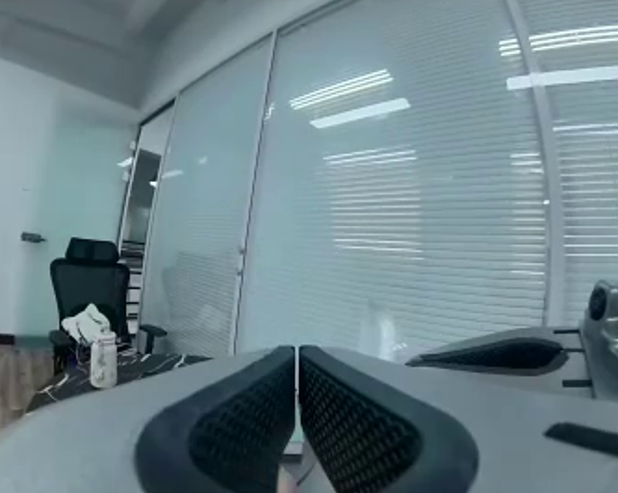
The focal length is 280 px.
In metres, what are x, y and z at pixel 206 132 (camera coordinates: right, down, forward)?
(-0.634, -0.701, 1.574)

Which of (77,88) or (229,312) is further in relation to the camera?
(77,88)

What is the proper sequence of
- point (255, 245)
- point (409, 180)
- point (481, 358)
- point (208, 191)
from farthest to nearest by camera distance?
point (208, 191) > point (255, 245) > point (409, 180) > point (481, 358)

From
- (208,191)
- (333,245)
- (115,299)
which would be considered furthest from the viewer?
(115,299)

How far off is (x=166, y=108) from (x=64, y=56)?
131.4 centimetres

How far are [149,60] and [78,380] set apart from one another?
3399mm

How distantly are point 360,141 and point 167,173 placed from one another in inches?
59.09

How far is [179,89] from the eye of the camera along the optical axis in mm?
1949

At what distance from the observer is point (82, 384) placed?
26.40 inches

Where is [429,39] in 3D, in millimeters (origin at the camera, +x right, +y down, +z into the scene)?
(449, -732, 808)

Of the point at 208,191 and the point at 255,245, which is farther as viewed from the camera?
the point at 208,191

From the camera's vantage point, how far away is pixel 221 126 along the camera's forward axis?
1.483 m

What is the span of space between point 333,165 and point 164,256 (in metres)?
1.301

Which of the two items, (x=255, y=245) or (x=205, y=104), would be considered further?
(x=205, y=104)

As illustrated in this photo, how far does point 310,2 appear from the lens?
3.815 feet

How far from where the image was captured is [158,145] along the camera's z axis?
8.796 ft

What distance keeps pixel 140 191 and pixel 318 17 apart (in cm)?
247.5

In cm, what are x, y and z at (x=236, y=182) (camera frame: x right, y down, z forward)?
(-35.9, -31.4, 133.2)

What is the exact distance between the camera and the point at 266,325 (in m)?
1.129

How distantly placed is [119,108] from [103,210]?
3.645 feet

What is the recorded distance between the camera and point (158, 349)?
1660 millimetres

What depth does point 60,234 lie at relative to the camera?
2.073 metres

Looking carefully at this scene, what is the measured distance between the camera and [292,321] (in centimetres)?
105.4
